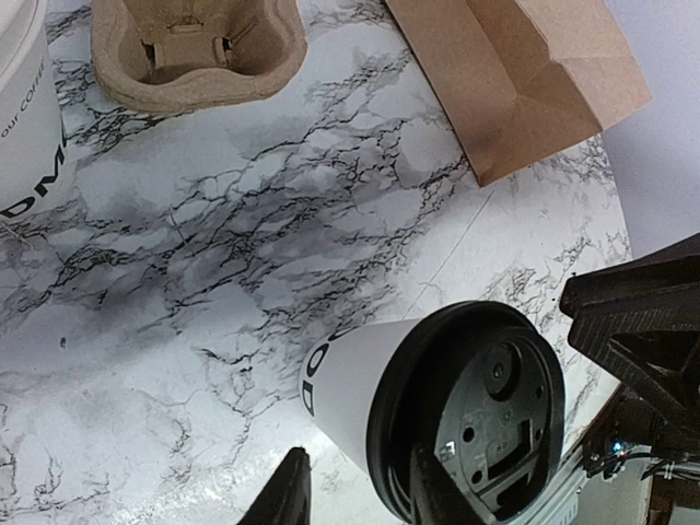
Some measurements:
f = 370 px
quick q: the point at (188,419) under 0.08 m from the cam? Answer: No.
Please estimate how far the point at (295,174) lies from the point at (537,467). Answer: About 19.4 cm.
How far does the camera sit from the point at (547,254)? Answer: About 33.3 cm.
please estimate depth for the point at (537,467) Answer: About 11.3 cm.
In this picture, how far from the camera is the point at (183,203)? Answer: About 17.9 cm.
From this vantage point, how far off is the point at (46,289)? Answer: About 13.9 cm.
